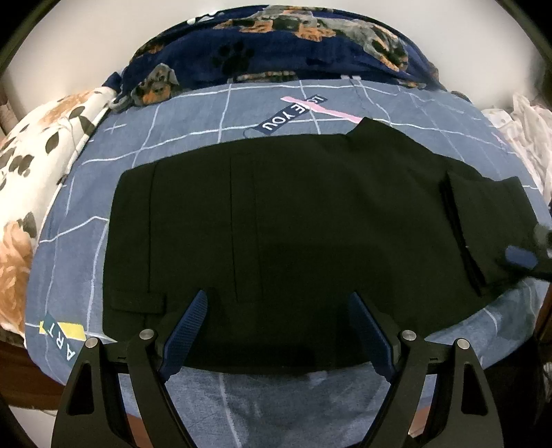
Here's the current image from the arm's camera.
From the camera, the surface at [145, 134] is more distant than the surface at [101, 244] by 98mm.
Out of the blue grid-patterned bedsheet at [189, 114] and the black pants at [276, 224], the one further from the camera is the blue grid-patterned bedsheet.
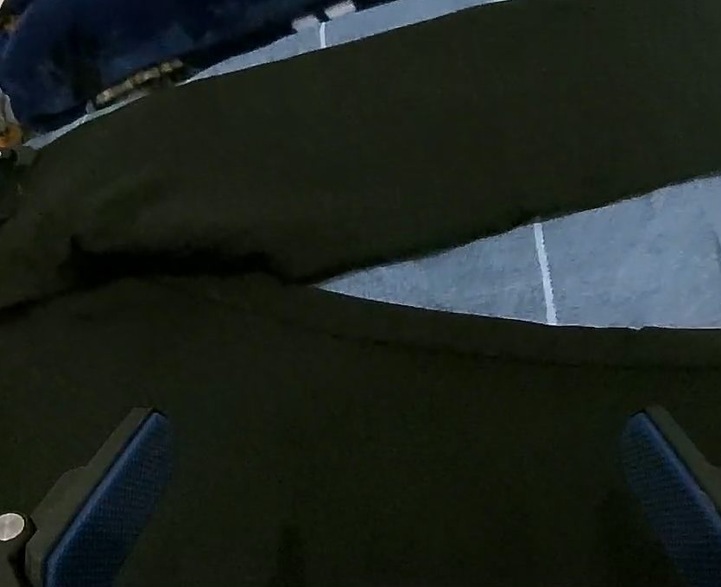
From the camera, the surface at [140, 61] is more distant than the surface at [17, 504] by 189mm.
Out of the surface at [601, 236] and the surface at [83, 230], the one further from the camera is the surface at [83, 230].
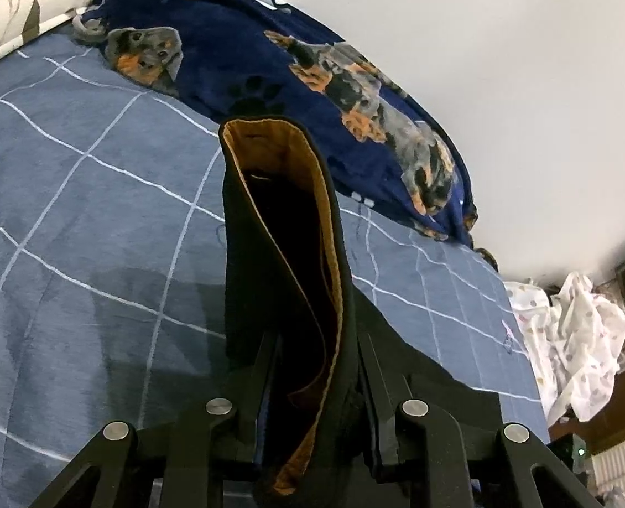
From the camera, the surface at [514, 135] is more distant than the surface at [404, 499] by 411mm.
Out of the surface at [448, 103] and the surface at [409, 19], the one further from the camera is the surface at [448, 103].
